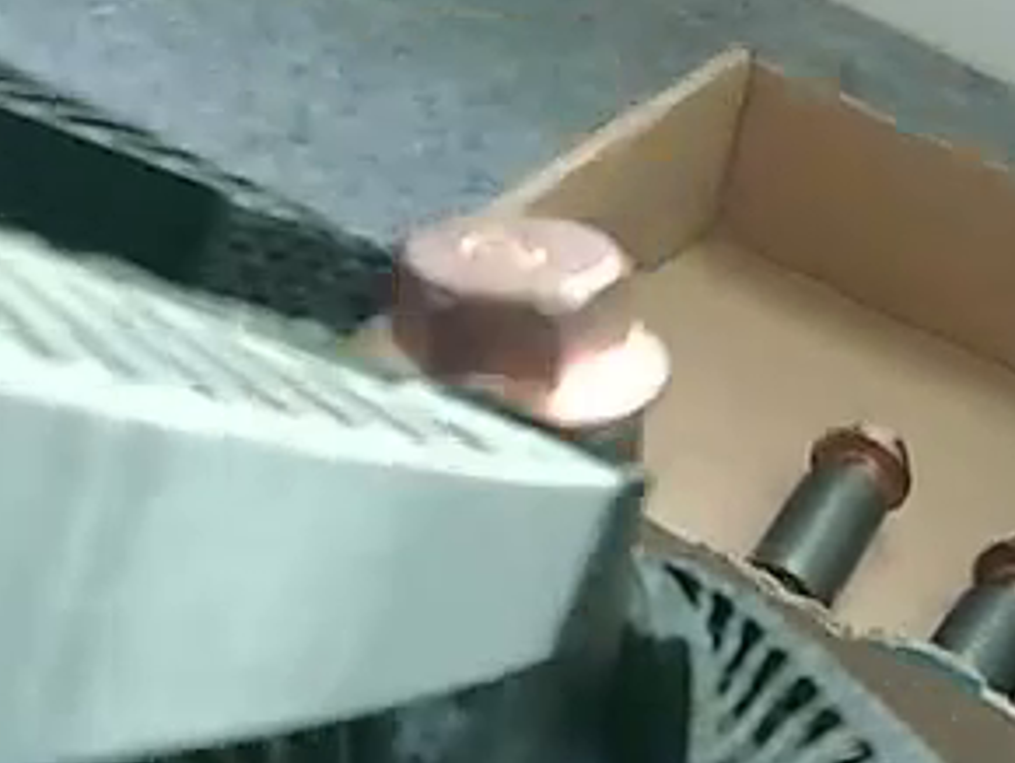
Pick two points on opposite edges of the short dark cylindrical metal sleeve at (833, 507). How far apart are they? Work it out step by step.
True size ≈ 1.7 cm
Opposite edges: (799, 484), (874, 534)
Size in the image = √((874 - 799)² + (534 - 484)²) = 90 px
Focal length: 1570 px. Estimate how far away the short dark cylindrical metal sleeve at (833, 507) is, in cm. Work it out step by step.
Distance from the camera = focal length · true size / size in the image = 1570 · 1.7 / 90 = 29.7 cm
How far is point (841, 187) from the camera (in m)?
0.362
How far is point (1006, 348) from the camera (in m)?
0.363
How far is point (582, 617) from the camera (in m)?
0.105
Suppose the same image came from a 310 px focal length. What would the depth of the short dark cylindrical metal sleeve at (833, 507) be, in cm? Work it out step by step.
Distance from the camera = focal length · true size / size in the image = 310 · 1.7 / 90 = 5.9 cm
